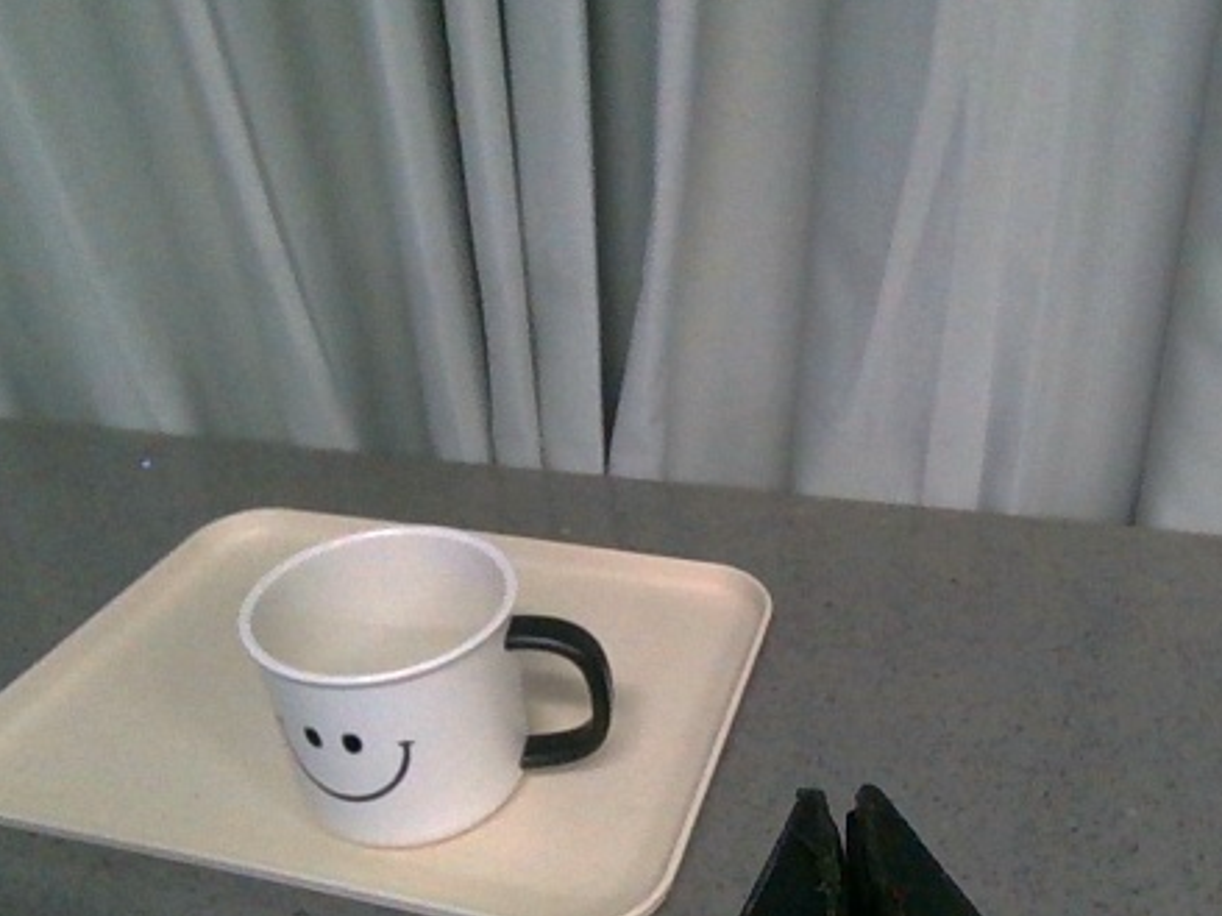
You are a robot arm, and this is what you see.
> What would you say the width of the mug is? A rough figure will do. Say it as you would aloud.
one hundred one millimetres
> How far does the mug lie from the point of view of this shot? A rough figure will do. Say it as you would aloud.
four hundred fifty millimetres
